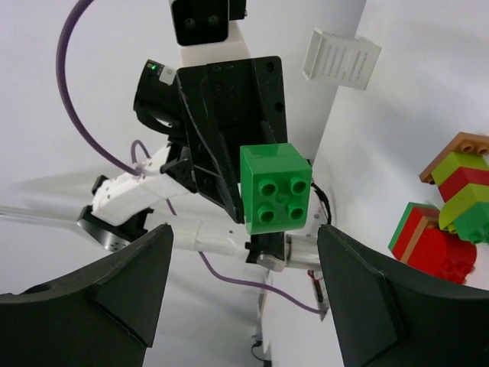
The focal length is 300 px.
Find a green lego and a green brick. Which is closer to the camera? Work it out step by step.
Green lego: at (276, 172), depth ≈ 14.9 cm
Green brick: at (455, 160), depth ≈ 27.1 cm
Compare the depths: 14.9 < 27.1
Closer: green lego
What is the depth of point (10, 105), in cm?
79.8
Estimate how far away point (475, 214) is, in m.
0.24
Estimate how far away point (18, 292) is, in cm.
118.1
